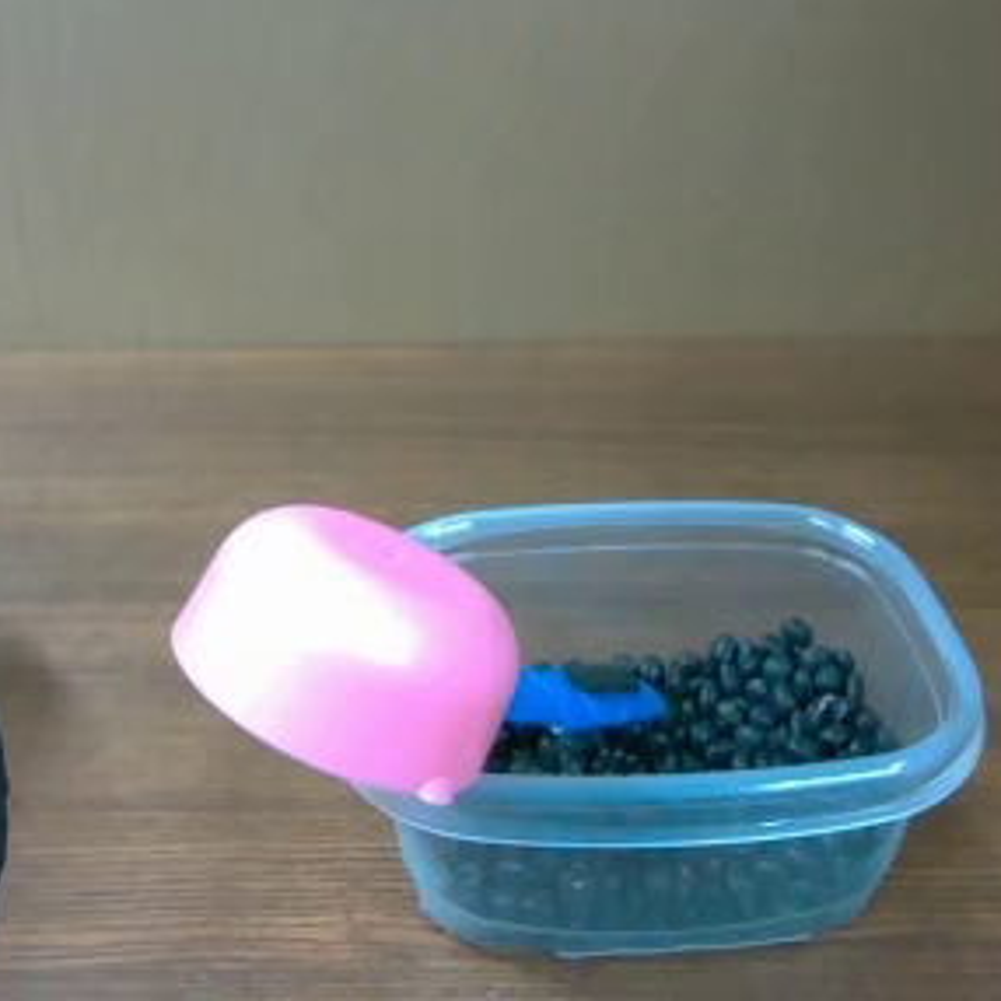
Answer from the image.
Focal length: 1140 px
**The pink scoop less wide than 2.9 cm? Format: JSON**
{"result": false}

